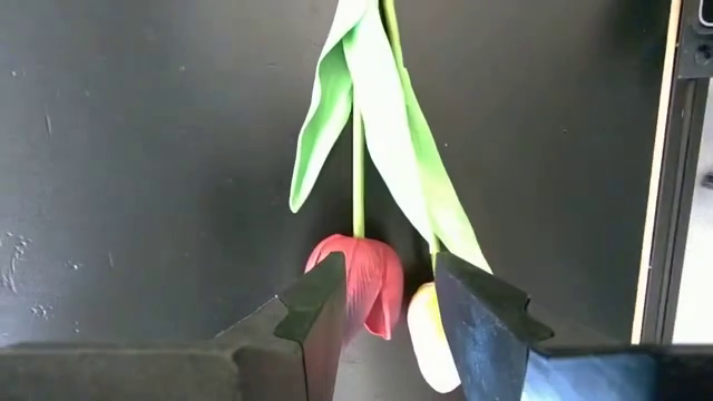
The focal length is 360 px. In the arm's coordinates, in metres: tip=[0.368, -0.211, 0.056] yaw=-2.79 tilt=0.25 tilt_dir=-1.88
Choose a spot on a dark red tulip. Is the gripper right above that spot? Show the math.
Dark red tulip: at (374, 273)
Going straight down, the gripper lands at: (372, 239)
Error right in the picture ~ -0.001 m
Error up in the picture ~ -0.011 m
Picture right, in the arm's axes = (cos(yaw), sin(yaw)) = (cos(-2.79), sin(-2.79)) = (-0.939, -0.344)
Picture up, in the arm's axes = (-sin(yaw), cos(yaw)) = (0.344, -0.939)
Move = error right * picture right + error up * picture up = -0.001 * (-0.939, -0.344) + (-0.011) * (0.344, -0.939) = (-0.003, 0.011) m
Goal = tip + move = (0.368, -0.211) + (-0.003, 0.011) = (0.365, -0.200) m
Length of the move = sqrt((-0.003)**2 + 0.011**2) = 0.011 m
Lined up (within 0.02 m)? 0.011 < 0.02, so yes
